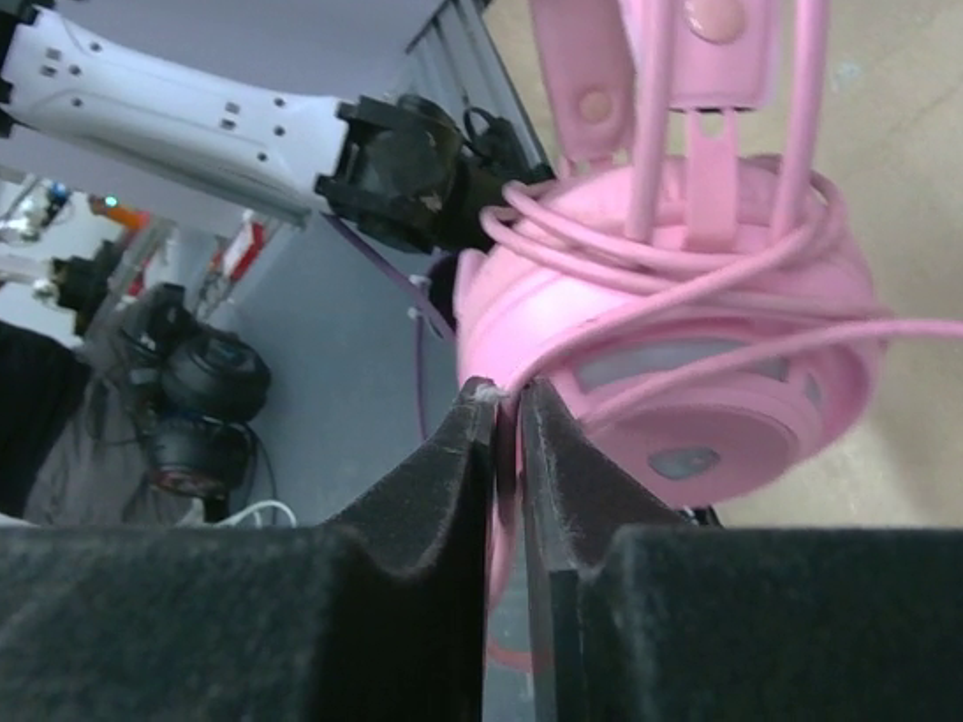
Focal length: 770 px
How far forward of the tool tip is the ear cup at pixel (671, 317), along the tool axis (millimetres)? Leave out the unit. 17
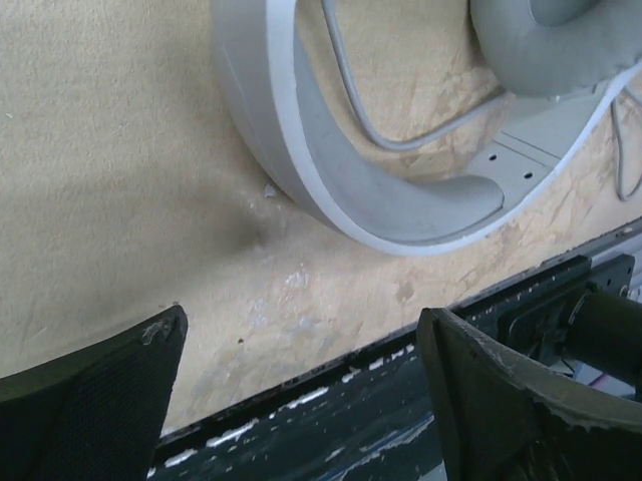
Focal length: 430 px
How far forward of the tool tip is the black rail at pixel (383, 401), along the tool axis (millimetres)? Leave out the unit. 24
